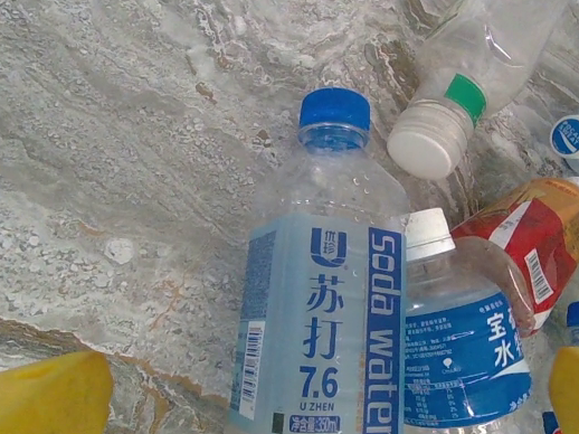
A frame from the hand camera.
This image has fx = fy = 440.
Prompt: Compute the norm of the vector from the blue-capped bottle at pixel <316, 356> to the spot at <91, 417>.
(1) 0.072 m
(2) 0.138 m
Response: 1

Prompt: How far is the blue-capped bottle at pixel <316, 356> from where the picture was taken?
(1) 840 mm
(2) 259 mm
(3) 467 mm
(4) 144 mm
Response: 4

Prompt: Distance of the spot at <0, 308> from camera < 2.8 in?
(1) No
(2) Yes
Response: 1

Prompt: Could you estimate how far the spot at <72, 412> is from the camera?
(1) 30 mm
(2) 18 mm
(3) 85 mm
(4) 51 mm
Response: 3

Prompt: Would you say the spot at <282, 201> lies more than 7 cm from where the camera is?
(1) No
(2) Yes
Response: 2

